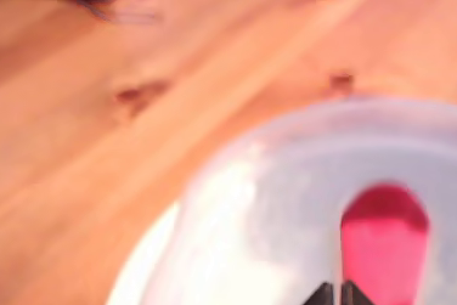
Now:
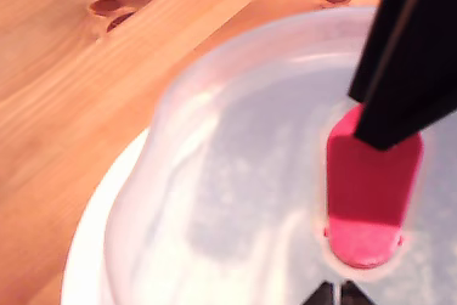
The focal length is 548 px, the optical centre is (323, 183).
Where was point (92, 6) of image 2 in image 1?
[115, 95]
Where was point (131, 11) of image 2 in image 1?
[151, 98]
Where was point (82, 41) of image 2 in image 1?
[106, 128]
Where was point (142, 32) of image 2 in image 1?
[162, 117]
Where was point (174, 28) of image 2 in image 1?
[191, 113]
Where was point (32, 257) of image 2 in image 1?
out of view
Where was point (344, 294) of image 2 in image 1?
on the gripper
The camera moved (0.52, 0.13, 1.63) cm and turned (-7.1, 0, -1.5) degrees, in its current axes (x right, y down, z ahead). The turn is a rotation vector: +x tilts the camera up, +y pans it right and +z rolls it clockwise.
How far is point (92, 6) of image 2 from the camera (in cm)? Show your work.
Same point in image 1: (115, 95)
Lens distortion: small
With the camera's turn undone = (115, 95) rotated by (7.1, 0, 1.5) degrees = (112, 18)
Disparity in x = 112 - 92 = 20 px
Pixels from centre = 112 - 323 = -211 px
Depth = (focal length * move right - pixels from centre * move ahead) / disparity = (548 * 0.52 - (-211) * 1.63) / 20 = (284.96 - (-343.93)) / 20 = 628.89 / 20 = 31.4 cm
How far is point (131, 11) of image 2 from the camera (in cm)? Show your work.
Same point in image 1: (151, 98)
Lens distortion: small
With the camera's turn undone = (151, 98) rotated by (7.1, 0, 1.5) degrees = (149, 22)
Disparity in x = 149 - 131 = 18 px
Pixels from centre = 149 - 323 = -174 px
Depth = (focal length * move right - pixels from centre * move ahead) / disparity = (548 * 0.52 - (-174) * 1.63) / 18 = (284.96 - (-283.62)) / 18 = 568.58 / 18 = 31.6 cm
